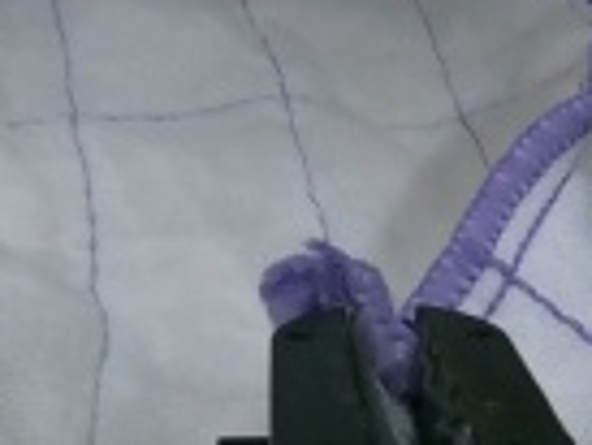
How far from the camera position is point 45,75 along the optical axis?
7.89 inches

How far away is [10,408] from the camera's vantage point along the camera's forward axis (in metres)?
0.134

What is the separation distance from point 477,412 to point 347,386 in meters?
0.014

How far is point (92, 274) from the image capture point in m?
0.166

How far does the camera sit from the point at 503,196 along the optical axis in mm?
167

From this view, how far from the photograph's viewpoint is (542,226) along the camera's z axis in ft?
0.541

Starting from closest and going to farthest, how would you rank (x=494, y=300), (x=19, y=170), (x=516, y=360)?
1. (x=516, y=360)
2. (x=494, y=300)
3. (x=19, y=170)

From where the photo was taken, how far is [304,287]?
0.146m

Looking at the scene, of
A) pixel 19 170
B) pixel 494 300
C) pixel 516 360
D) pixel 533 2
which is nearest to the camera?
pixel 516 360

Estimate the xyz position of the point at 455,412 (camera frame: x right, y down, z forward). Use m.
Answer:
(0.015, 0.018, 0.086)

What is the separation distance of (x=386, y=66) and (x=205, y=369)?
10.2cm

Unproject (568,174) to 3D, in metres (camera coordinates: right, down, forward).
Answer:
(0.051, -0.009, 0.176)

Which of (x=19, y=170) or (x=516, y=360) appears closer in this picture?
(x=516, y=360)

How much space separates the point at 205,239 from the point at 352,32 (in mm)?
80

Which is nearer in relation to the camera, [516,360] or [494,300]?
[516,360]

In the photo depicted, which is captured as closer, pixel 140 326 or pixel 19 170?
pixel 140 326

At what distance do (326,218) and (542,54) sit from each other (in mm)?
83

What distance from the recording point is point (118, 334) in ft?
0.503

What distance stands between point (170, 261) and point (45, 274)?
0.022m

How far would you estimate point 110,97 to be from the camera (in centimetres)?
19.9

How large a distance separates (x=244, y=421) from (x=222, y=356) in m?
0.016

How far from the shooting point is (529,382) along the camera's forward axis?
0.294ft

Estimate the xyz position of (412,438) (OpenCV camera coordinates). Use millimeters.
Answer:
(13, 24, 100)
